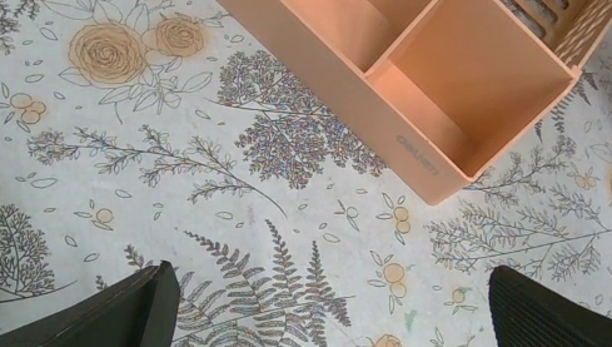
(1) Please tell me the depth of the point at [192, 241] as seen from the camera. Report lengths in cm. Tell me briefly.
Solution: Close to 27.5cm.
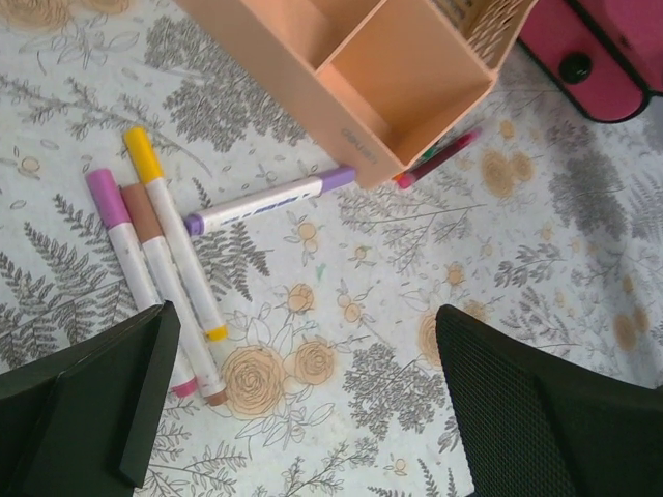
(2) Please tell me the depth of the point at [163, 49] as seen from the camera. Report lengths in cm. Tell me briefly.
Solution: Close to 26.2cm.
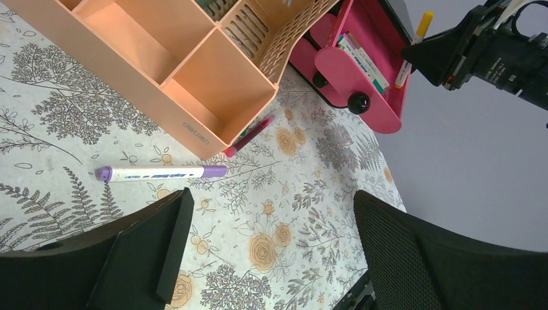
(3) Please tell me the depth of the point at [127, 38] as seen from the camera. Report lengths in cm. Tell me briefly.
Solution: Close to 25.3cm.
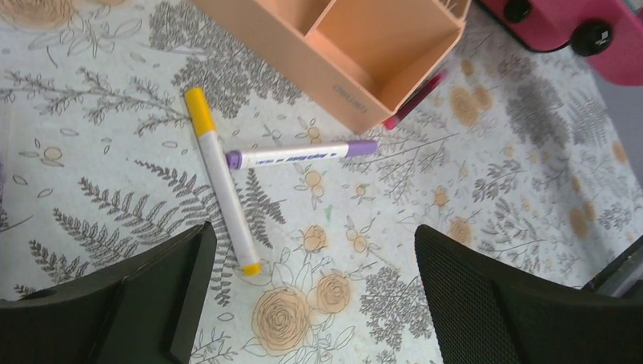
(4) Please tell me the depth of the point at [22, 204] as seen from the camera. Report lengths in cm. Tell me briefly.
Solution: Close to 16.7cm.
